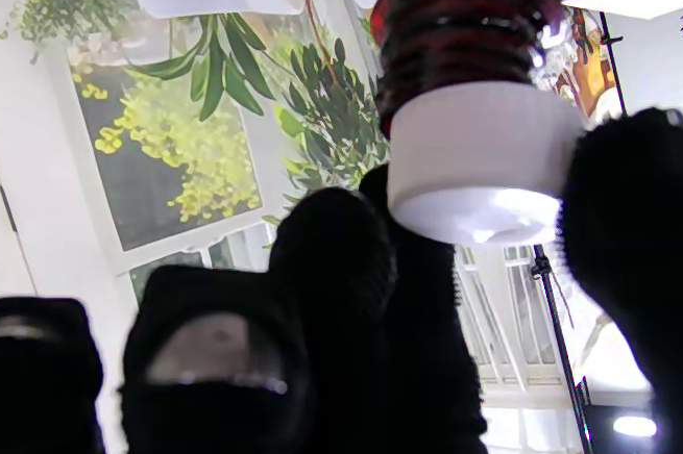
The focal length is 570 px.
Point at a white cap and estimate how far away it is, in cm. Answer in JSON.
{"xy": [482, 160], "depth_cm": 8.1}
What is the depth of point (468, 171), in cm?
8.2
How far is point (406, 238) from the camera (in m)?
0.101
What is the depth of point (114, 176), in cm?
53.9
